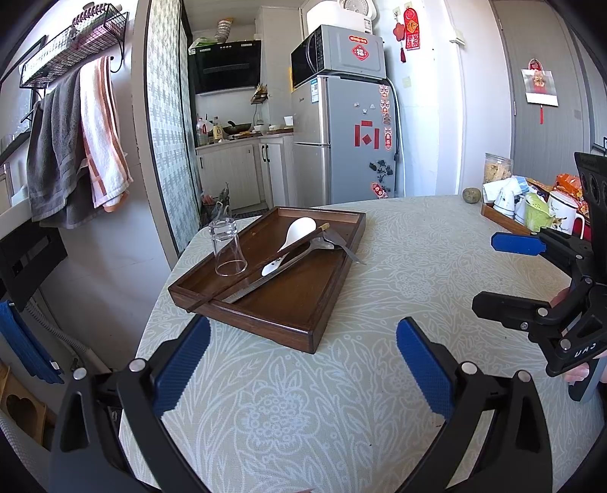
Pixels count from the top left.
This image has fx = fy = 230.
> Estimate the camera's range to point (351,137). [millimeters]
905
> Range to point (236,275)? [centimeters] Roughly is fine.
29
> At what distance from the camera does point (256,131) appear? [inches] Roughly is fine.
77
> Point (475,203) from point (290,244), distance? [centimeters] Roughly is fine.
56
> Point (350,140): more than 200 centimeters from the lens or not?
No
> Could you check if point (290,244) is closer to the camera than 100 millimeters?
No
